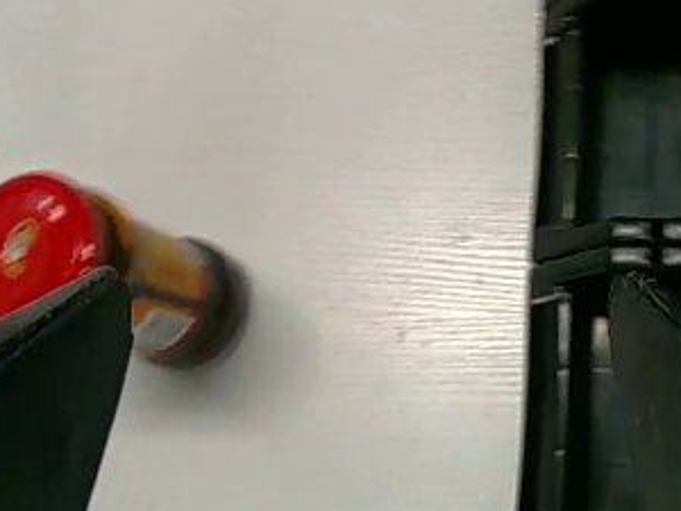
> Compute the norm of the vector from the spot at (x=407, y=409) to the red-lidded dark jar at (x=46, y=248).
About 17.9 cm
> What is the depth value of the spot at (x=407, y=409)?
About 42.5 cm
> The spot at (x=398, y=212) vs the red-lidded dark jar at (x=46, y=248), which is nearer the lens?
The red-lidded dark jar at (x=46, y=248)
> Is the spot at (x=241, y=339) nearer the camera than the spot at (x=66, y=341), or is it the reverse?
The spot at (x=66, y=341)
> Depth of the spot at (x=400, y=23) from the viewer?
About 47.4 cm
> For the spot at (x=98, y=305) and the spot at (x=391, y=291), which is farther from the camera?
The spot at (x=391, y=291)
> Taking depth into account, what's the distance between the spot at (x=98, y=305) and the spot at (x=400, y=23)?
About 36.8 cm
